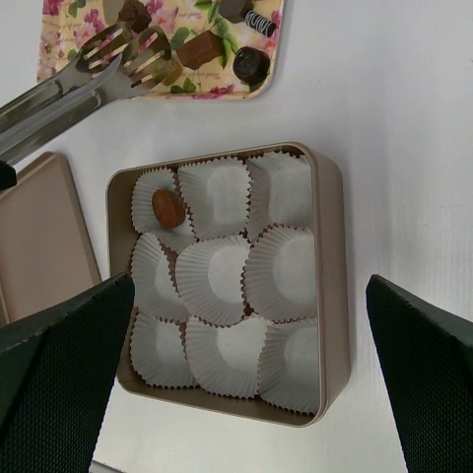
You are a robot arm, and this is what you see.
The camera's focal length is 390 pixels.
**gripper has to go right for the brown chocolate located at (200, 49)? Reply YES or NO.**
NO

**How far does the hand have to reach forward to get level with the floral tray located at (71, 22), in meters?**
0.359 meters

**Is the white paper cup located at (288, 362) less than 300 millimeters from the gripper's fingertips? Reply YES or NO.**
YES

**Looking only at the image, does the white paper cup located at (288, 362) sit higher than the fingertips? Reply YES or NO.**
NO

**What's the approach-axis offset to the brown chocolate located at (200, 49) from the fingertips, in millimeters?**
236 millimeters

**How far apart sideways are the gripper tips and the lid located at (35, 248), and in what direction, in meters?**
left: 0.261 meters

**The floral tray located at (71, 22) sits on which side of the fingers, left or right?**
left

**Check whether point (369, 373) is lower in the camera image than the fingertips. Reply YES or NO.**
YES

